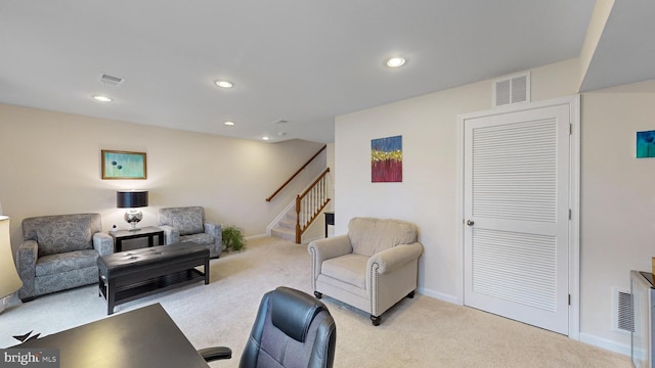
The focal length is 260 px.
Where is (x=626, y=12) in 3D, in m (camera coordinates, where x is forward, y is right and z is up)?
(1.24, 1.43, 0.82)

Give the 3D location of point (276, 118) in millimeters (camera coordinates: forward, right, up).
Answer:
(4090, -800, 1042)

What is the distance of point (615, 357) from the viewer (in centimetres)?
201

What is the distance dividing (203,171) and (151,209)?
3.74ft

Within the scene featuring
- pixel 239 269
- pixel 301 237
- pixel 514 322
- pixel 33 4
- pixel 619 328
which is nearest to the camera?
pixel 33 4

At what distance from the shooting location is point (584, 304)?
220cm

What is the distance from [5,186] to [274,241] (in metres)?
4.12

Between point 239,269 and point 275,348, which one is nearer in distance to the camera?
point 275,348

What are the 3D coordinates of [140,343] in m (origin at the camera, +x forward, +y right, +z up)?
(1.11, -0.80, -0.69)

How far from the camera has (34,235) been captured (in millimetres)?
3346

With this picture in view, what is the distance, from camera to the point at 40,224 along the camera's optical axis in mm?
3406

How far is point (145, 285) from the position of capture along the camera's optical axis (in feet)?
10.2

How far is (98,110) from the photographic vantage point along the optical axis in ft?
12.2

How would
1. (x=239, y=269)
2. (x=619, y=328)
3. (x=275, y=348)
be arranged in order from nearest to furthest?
(x=275, y=348), (x=619, y=328), (x=239, y=269)

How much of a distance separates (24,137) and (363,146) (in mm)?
4631

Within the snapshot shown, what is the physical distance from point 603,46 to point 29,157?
6.09 metres

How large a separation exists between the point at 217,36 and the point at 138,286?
9.70ft

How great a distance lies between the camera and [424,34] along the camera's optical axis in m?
1.84

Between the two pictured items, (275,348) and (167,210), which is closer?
(275,348)

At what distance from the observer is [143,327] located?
4.00ft

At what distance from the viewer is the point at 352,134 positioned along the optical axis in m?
3.82

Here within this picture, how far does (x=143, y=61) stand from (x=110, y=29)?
0.48m

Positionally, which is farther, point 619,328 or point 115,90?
point 115,90
